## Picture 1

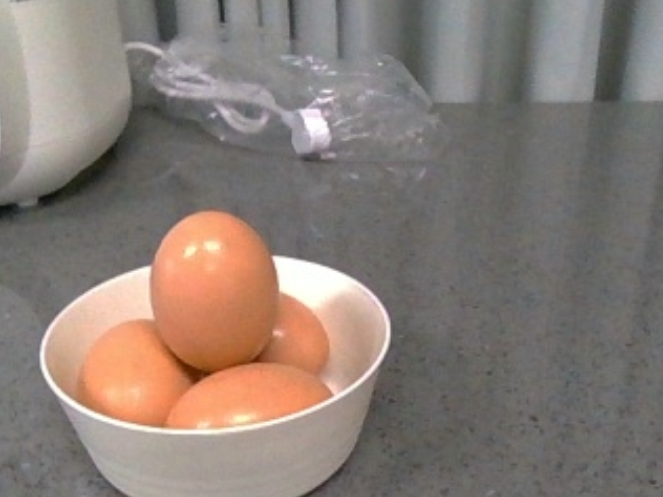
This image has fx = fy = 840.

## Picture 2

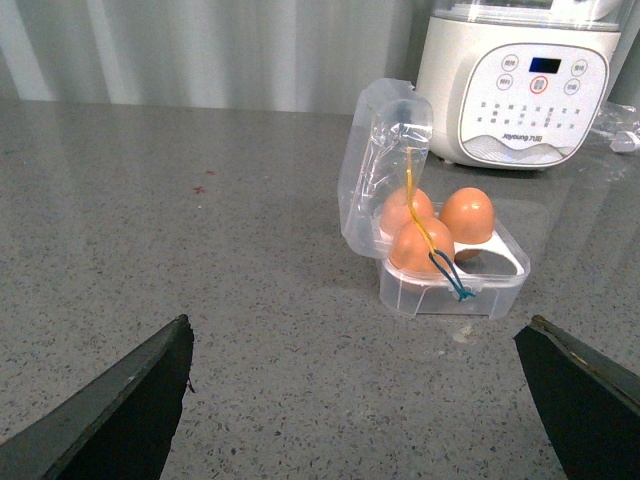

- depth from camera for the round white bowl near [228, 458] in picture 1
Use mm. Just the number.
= 244
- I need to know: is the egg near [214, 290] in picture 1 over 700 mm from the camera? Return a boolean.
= false
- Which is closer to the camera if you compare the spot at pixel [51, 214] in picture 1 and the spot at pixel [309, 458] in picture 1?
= spot at pixel [309, 458] in picture 1
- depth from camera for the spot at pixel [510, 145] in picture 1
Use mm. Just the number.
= 635
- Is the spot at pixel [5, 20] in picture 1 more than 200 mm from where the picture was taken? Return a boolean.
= true
